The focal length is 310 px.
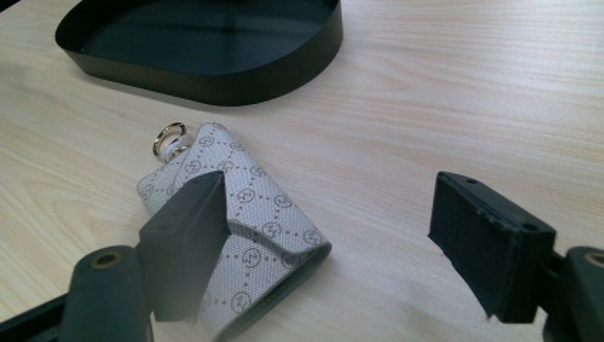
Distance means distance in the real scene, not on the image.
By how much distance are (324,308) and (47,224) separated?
18.6 centimetres

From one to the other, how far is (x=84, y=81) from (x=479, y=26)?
1.137ft

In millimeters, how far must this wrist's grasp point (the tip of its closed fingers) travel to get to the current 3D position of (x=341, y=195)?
59

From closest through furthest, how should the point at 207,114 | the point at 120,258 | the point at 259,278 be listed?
1. the point at 120,258
2. the point at 259,278
3. the point at 207,114

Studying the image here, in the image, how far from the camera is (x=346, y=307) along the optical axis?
0.137m

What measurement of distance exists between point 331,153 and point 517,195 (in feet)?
0.323

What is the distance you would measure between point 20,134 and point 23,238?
120 millimetres

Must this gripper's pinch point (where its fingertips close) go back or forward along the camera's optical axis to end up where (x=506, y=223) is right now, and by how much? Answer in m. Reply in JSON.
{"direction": "back", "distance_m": 0.046}

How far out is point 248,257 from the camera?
0.451 feet

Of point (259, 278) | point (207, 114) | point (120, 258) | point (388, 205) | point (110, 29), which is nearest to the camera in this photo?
point (120, 258)

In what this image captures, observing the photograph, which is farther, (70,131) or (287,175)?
(70,131)

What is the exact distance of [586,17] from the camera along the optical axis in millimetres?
211

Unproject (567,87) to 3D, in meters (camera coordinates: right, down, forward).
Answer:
(0.157, -0.049, 0.182)

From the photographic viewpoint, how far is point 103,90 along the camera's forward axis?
278mm

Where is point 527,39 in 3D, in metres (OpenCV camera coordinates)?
(0.156, -0.090, 0.211)

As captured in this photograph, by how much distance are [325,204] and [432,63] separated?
131 millimetres

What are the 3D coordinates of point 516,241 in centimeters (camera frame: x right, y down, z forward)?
(4.4, 1.5, 6.3)

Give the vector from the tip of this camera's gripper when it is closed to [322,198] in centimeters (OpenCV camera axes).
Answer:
(0.3, 0.9, 5.9)

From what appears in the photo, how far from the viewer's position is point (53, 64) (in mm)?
327

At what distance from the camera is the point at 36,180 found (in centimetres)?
22.6

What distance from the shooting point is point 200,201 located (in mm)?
81

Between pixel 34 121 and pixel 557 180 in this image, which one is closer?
pixel 557 180

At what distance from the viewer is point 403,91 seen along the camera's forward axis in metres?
0.205

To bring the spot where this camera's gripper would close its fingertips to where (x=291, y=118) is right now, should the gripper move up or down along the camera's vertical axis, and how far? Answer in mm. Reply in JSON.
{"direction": "up", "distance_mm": 42}

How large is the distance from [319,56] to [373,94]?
0.162 feet

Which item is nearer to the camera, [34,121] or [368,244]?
[368,244]

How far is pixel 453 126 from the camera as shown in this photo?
0.182 meters
